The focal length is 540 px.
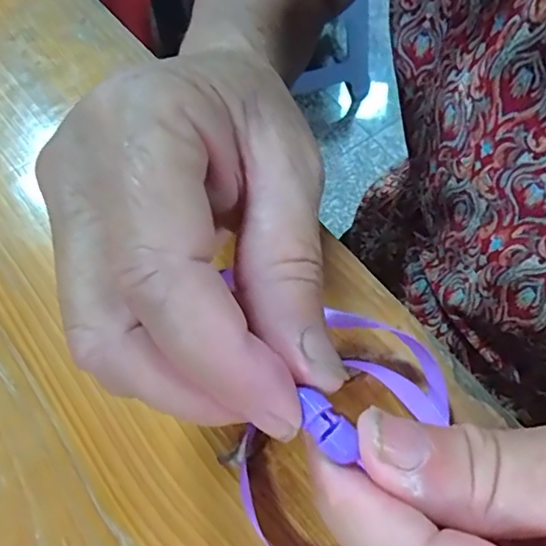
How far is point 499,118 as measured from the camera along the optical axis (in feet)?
0.81

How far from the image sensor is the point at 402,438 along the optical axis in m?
0.12

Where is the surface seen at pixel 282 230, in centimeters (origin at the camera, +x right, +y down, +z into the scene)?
(0.2, -1.0, 13.2)

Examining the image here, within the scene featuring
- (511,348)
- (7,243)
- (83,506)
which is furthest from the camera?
(511,348)

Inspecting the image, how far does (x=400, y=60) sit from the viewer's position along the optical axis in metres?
0.32

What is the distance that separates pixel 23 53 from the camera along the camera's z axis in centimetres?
29.7

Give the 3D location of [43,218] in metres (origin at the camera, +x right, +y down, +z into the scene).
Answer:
(-0.107, -0.026, 0.254)

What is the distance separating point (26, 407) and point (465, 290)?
237 millimetres

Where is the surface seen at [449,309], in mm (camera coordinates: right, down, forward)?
(108, 22, 332)

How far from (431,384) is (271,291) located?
118 mm

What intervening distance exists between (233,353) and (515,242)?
0.21 m

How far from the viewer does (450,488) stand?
0.11 meters

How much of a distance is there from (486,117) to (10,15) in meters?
0.26

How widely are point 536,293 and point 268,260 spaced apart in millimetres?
193

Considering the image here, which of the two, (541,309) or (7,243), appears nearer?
(7,243)

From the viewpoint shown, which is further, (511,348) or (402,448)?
(511,348)

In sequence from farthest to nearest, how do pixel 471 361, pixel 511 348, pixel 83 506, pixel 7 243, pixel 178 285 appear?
pixel 471 361 > pixel 511 348 > pixel 7 243 > pixel 83 506 > pixel 178 285

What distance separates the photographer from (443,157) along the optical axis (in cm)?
29.6

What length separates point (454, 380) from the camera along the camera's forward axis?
0.23 meters

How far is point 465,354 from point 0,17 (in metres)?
0.34

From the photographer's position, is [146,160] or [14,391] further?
[14,391]

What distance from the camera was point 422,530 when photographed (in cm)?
10.4

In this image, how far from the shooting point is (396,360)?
228 mm
